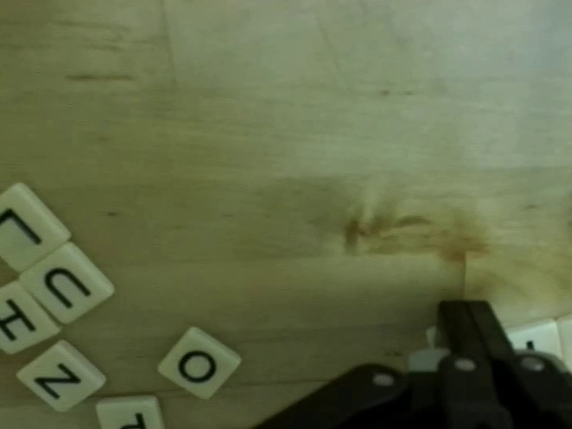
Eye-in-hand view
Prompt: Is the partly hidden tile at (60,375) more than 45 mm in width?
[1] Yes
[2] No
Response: 2

